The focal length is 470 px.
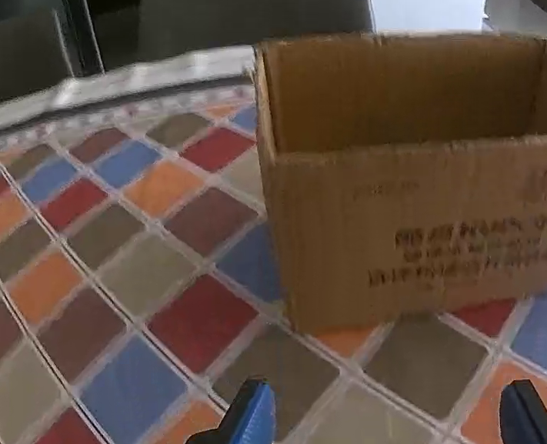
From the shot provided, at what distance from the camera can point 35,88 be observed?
78.8 centimetres

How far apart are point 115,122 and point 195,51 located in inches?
7.82

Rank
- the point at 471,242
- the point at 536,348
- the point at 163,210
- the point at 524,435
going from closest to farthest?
the point at 524,435
the point at 471,242
the point at 536,348
the point at 163,210

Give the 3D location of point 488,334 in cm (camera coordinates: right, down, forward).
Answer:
(14.8, 7.8, 29.8)

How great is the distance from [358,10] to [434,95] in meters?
0.408

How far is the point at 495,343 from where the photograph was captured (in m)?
0.292

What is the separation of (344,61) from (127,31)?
288.5cm

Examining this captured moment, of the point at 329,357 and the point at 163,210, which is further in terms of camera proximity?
the point at 163,210

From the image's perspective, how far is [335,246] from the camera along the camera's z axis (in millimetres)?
253

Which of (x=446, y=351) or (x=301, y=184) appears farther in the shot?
(x=446, y=351)

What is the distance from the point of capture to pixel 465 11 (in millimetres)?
1339

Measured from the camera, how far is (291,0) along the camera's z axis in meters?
0.680

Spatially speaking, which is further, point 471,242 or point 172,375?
point 172,375

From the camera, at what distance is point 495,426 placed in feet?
0.821

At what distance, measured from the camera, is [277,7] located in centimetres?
68.4

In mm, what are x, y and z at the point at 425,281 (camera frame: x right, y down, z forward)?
(94, 37, 281)

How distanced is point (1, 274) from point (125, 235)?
0.471 ft

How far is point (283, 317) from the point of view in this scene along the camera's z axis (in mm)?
336

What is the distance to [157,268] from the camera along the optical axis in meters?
0.388

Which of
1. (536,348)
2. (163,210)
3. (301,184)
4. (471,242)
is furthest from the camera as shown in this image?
(163,210)

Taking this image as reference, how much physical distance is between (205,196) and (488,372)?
0.954ft

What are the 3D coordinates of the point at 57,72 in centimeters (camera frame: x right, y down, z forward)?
(-41.3, -27.7, 78.7)

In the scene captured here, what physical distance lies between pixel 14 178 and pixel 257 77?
406mm
